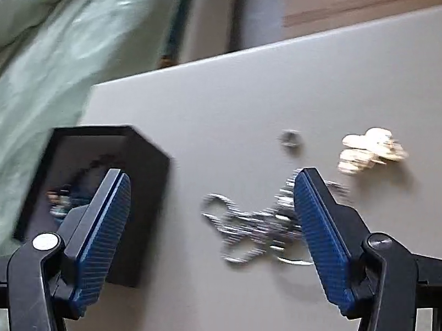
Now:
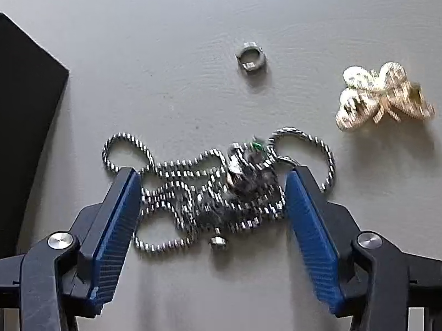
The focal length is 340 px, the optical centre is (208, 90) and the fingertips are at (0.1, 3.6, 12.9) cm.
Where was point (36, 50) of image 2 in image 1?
[152, 147]
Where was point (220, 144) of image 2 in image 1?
[274, 192]
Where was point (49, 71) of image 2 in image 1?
[161, 158]
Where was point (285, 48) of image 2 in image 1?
[312, 129]
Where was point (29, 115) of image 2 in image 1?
[149, 188]
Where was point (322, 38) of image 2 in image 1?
[334, 119]
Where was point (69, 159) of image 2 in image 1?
[178, 215]
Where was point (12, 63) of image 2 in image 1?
[141, 157]
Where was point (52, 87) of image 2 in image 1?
[162, 169]
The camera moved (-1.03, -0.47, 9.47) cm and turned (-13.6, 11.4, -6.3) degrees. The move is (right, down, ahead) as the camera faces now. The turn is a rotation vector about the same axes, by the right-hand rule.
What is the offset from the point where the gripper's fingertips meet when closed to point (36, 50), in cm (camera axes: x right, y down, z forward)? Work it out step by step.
Match in image 1: (152, 147)
Lens distortion: too large to triangulate
Depth by eye ≈ 15.5 cm
Right of the camera ≈ -8.7 cm
Down from the camera ≈ -2.0 cm
Offset = (right, down, depth) - fingertips = (-8.7, -2.0, 15.5) - (0.1, 3.6, 12.9) = (-8.8, -5.6, 2.6) cm
Is that point where the fingertips would close? no
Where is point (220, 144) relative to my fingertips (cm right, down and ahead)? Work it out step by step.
Match in image 1: (274, 192)
Lens distortion: too large to triangulate
Depth by eye ≈ 14.2 cm
Right of the camera = (x - centre x) * depth / focal length = (220 - 208) * 14.2 / 340 = 0.5 cm
Down from the camera = (y - centre y) * depth / focal length = (144 - 90) * 14.2 / 340 = 2.3 cm
Offset = (right, down, depth) - fingertips = (0.5, 2.3, 14.2) - (0.1, 3.6, 12.9) = (0.4, -1.3, 1.3) cm
Is that point where the fingertips would close? no
